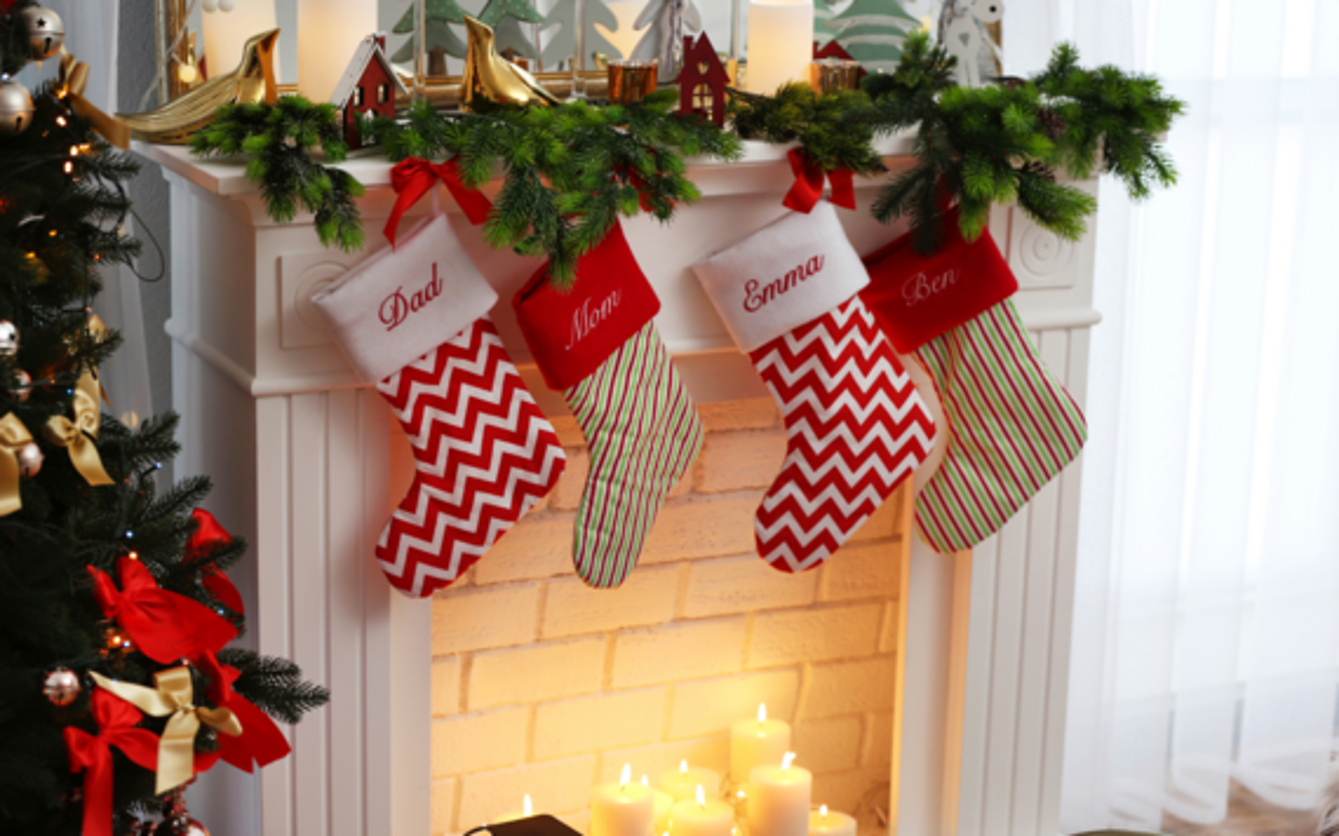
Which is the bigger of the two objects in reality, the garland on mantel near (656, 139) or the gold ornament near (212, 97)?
garland on mantel
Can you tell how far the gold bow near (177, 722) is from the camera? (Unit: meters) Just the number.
2.20
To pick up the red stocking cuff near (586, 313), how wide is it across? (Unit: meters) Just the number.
0.17
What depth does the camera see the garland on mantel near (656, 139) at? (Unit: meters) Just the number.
2.55
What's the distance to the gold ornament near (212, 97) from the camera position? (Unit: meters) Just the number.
2.49
